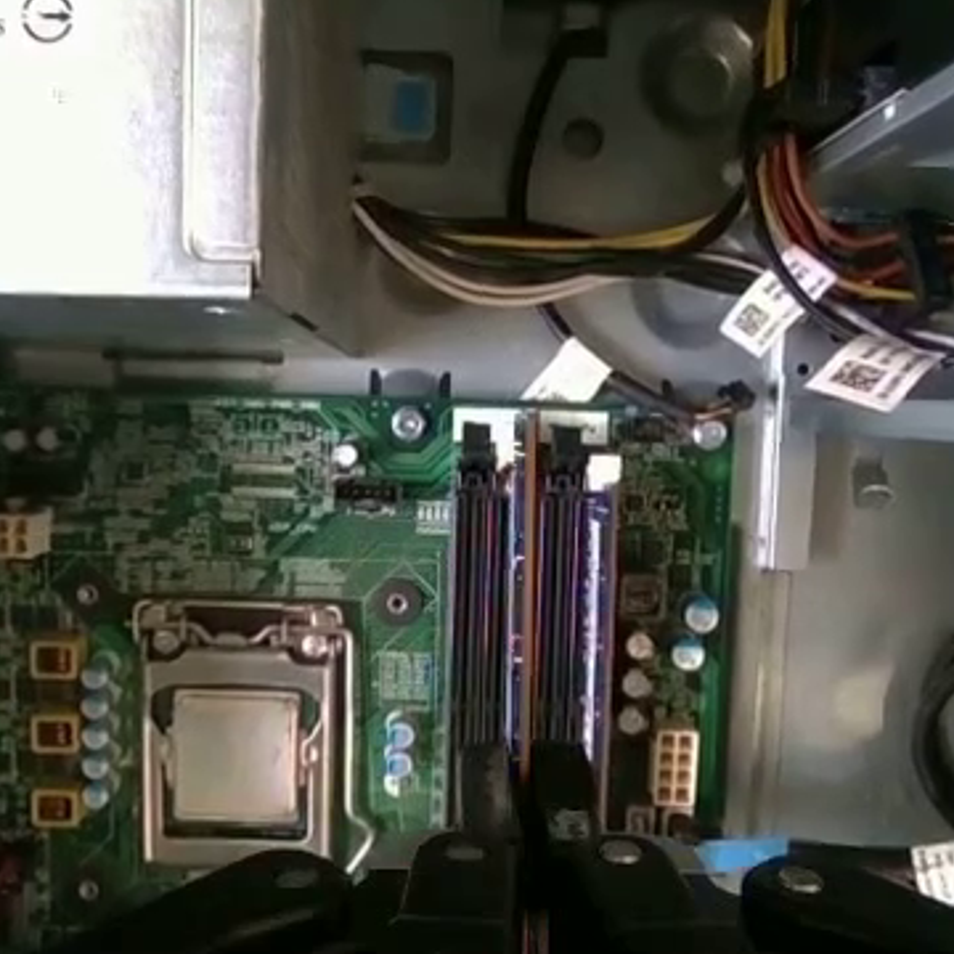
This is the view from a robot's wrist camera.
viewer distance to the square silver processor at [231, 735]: 253 millimeters
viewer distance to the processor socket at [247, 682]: 252 millimeters
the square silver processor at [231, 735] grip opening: 30 millimeters
